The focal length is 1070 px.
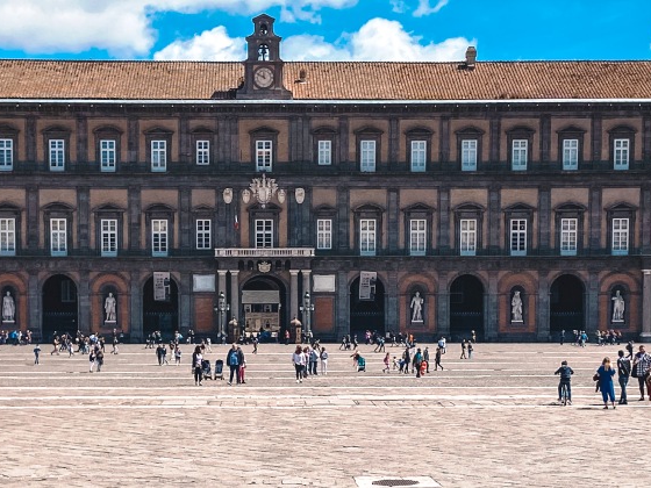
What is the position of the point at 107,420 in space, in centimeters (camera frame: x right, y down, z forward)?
(-627, 507, 3080)

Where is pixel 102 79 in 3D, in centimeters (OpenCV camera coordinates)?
(-1454, -1074, 6989)

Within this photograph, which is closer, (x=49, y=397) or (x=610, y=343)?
(x=49, y=397)

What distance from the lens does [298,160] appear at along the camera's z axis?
6801cm

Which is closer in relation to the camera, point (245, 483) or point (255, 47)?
point (245, 483)

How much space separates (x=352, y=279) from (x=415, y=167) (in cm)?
816

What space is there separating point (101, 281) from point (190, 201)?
761cm

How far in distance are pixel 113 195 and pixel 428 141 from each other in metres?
20.3

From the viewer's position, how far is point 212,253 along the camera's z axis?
68.3 m

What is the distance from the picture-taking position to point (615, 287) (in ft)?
225

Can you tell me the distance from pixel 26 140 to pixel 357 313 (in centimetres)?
2378

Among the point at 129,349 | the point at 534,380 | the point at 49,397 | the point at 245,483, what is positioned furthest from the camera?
the point at 129,349

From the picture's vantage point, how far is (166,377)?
44756mm

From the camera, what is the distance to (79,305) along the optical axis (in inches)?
2678

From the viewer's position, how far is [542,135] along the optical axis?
223 ft

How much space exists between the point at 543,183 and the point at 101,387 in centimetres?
3664

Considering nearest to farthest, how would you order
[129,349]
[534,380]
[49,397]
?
[49,397] → [534,380] → [129,349]

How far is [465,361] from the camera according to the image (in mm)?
53400

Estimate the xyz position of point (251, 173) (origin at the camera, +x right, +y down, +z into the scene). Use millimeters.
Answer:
(-4682, -4461, 67839)

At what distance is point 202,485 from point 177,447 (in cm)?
452

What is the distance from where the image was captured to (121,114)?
67821 mm

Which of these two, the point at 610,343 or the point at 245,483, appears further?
the point at 610,343

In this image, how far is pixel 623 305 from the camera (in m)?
68.5
